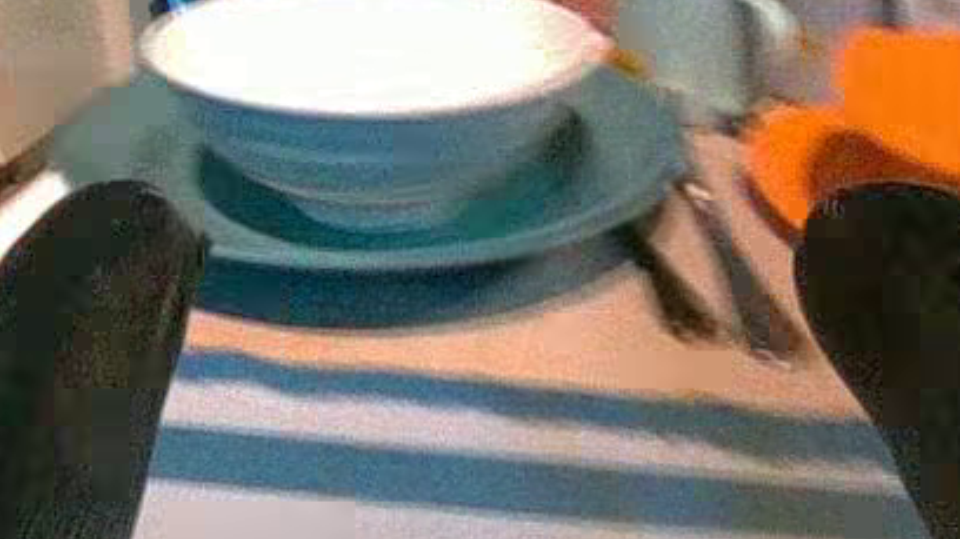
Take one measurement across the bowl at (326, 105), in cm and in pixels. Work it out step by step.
Actual span ≈ 11.8 cm
Edge pixels: (184, 105), (563, 105)
Apparent span = 563 − 184 = 379 px
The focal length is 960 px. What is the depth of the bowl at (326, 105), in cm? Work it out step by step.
Distance from the camera = focal length × actual span / apparent span = 960 × 11.8 / 379 = 29.9 cm
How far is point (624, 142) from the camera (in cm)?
35.2
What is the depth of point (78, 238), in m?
0.082
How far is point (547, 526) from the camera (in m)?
0.274
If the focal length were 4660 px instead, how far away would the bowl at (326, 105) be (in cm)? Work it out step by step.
Distance from the camera = focal length × actual span / apparent span = 4660 × 11.8 / 379 = 145.1 cm
